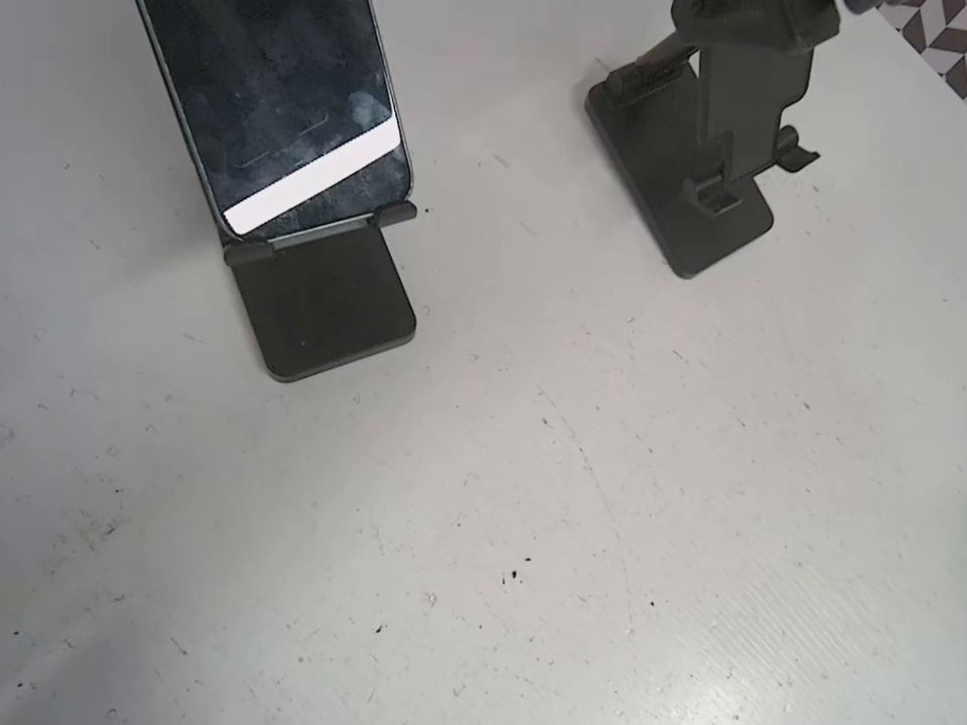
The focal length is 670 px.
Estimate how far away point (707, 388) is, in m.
0.37
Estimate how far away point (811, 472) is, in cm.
36.8
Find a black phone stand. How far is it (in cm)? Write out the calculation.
Pixel: (325, 297)
Edges: (246, 313), (400, 280)
Size in pixels = √((400 − 246)² + (313 − 280)²) = 157 px
True size ≈ 7.2 cm
Depth = focal length × true size ÷ size in pixels = 670 × 7.2 ÷ 157 = 30.7 cm
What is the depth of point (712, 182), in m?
0.36
